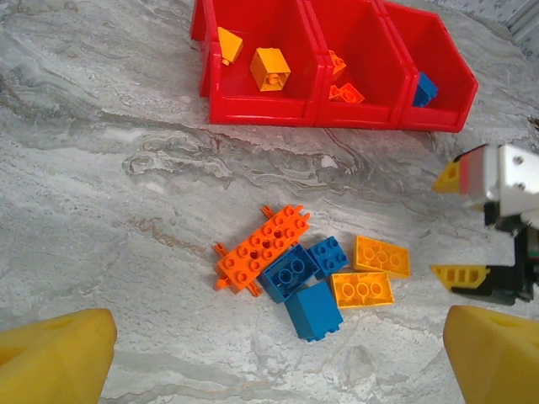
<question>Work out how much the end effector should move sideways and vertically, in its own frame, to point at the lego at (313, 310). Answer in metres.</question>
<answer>In the gripper's own frame, pointing the fingers straight at the lego at (313, 310) calls for a shift of 0.031 m right and 0.132 m down.</answer>
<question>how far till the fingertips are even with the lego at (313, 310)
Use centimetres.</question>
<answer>The forward offset of the lego at (313, 310) from the gripper's fingertips along the gripper's axis is 14.5 cm.</answer>
